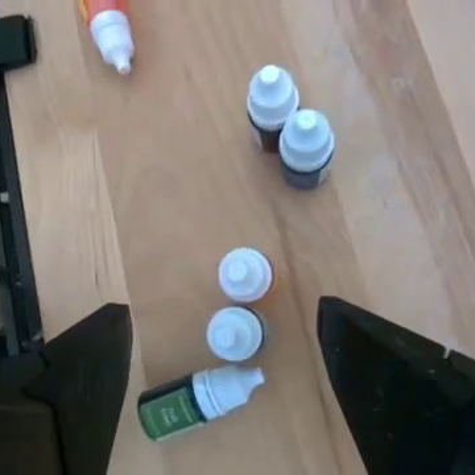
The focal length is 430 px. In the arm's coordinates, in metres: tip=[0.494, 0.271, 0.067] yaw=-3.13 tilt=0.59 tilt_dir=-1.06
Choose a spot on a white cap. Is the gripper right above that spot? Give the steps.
White cap: at (243, 268)
Where the gripper would land: (247, 310)
Gap right in the picture: about 0.001 m
Gap up in the picture: about 0.013 m
Picture right, in the arm's axes = (cos(yaw), sin(yaw)) = (cos(-3.13), sin(-3.13)) = (-1.000, -0.012)
Picture up, in the arm's axes = (-sin(yaw), cos(yaw)) = (0.012, -1.000)
Move = gap right * picture right + gap up * picture up = 0.001 * (-1.000, -0.012) + 0.013 * (0.012, -1.000) = (-0.001, -0.013) m
New position = tip + move = (0.494, 0.271) + (-0.001, -0.013) = (0.493, 0.258) m
Distance to move = sqrt((-0.001)^2 + (-0.013)^2) = 0.013 m
Lined up (within 0.02 m)? 0.013 < 0.02, so yes
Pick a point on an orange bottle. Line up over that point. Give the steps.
Orange bottle: at (111, 44)
Where the gripper would land: (247, 310)
Gap right in the picture: about -0.059 m
Gap up in the picture: about 0.114 m
Picture right, in the arm's axes = (cos(yaw), sin(yaw)) = (cos(-3.13), sin(-3.13)) = (-1.000, -0.012)
Picture up, in the arm's axes = (-sin(yaw), cos(yaw)) = (0.012, -1.000)
Move = gap right * picture right + gap up * picture up = -0.059 * (-1.000, -0.012) + 0.114 * (0.012, -1.000) = (0.060, -0.113) m
New position = tip + move = (0.494, 0.271) + (0.060, -0.113) = (0.554, 0.158) m
Distance to move = sqrt(0.060^2 + (-0.113)^2) = 0.128 m
Lined up before moving (within 0.02 m)? 0.128 >= 0.02, so no
